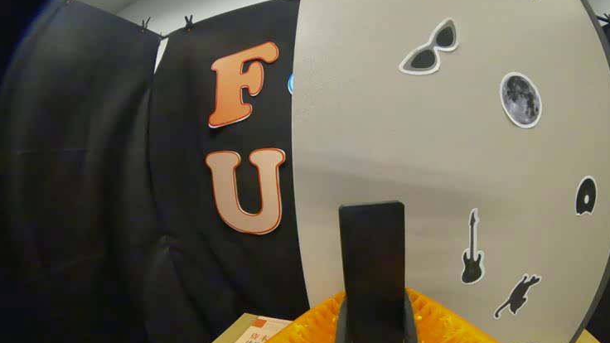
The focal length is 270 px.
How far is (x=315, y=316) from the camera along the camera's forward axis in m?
0.110

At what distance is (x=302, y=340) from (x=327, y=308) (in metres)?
0.030

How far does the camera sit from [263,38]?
1.797 feet

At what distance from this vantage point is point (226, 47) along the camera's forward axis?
582 mm

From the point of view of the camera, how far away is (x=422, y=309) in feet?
0.341

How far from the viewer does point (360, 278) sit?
11.9 cm

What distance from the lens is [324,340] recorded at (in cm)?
8.9

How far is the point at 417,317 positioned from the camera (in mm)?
98

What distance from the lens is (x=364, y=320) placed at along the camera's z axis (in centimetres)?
11.8

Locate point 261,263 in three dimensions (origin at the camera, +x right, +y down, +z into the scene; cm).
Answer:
(-10.3, 22.3, 55.7)

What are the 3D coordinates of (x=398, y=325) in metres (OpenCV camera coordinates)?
(0.044, 0.094, 0.116)

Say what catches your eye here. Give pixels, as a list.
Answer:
- shoe cabinet door [370, 118]
- moon [521, 99]
- guitar [471, 255]
- printed sheet [260, 333]
